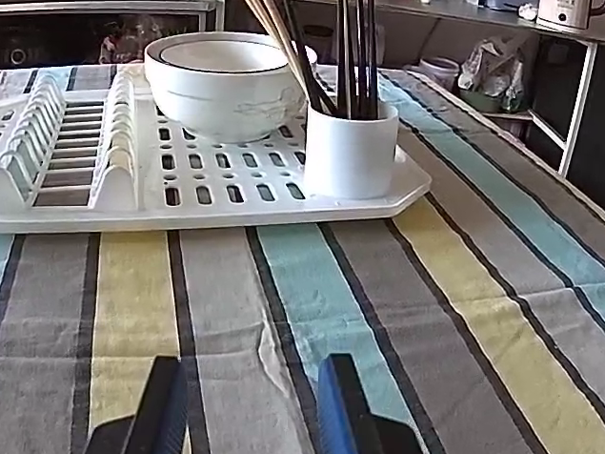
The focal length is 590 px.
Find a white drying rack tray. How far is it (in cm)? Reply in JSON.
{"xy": [48, 161], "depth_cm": 45.6}
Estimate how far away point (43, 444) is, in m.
0.226
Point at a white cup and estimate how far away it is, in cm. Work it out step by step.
Location: (350, 156)
Edge pixels: (306, 147), (395, 152)
Size in the image = sqrt((395 - 306)**2 + (152 - 147)**2) = 89 px
True size ~ 6.4 cm
Distance from the camera = focal length * true size / size in the image = 590 * 6.4 / 89 = 42.4 cm
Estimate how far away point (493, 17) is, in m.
1.359
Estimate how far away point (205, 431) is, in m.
0.242
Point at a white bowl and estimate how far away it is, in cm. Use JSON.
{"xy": [222, 83], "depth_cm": 44.9}
